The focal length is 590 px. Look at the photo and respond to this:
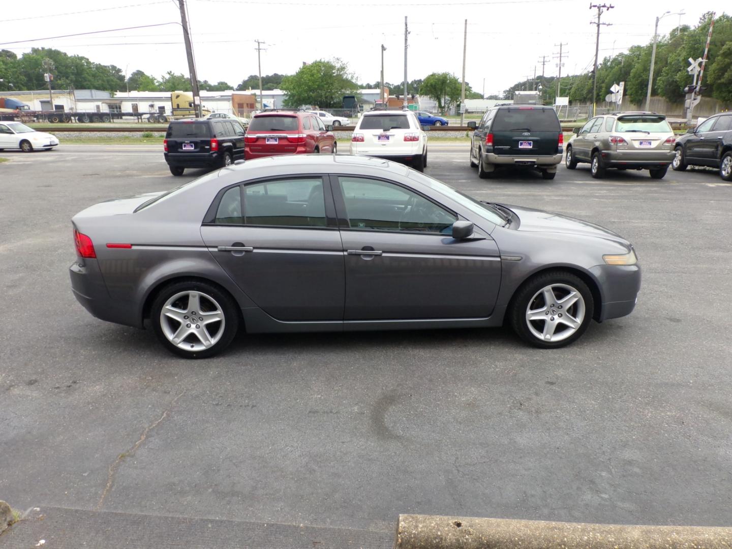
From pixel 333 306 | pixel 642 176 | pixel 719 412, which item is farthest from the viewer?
pixel 642 176

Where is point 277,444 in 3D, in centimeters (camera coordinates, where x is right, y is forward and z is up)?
(-52, 343, -99)

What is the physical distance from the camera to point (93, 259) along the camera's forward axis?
4.48 m

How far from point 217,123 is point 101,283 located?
1336 centimetres

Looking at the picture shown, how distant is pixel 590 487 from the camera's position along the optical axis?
3.04 meters

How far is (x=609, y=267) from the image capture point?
468 centimetres

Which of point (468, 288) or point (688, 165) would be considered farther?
point (688, 165)

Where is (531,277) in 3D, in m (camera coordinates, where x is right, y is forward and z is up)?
(1.30, 4.62, -0.03)

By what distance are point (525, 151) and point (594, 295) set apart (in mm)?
10542

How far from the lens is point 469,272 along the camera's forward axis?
4527 millimetres

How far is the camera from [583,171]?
1769 centimetres

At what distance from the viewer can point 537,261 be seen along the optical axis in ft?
14.9

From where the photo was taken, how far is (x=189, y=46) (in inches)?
1158

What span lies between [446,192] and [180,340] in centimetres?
244

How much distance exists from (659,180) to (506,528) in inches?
596

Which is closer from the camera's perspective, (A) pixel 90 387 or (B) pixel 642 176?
(A) pixel 90 387

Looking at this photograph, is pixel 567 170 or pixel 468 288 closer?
pixel 468 288

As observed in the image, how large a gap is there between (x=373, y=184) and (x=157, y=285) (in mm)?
1825

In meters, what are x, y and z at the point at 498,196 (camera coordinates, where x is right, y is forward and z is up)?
(2.88, 12.73, 1.68)

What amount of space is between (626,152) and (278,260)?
1276cm

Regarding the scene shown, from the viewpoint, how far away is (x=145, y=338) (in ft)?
16.7

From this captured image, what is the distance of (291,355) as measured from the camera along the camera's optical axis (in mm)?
4688

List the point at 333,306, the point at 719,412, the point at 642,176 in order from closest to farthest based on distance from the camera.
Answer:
the point at 719,412
the point at 333,306
the point at 642,176
